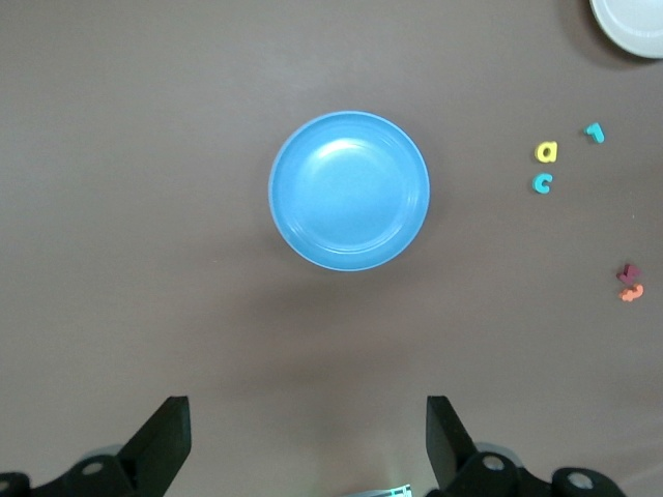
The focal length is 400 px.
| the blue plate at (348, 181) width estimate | 198 millimeters. |
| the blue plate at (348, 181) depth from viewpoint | 509 millimeters. |
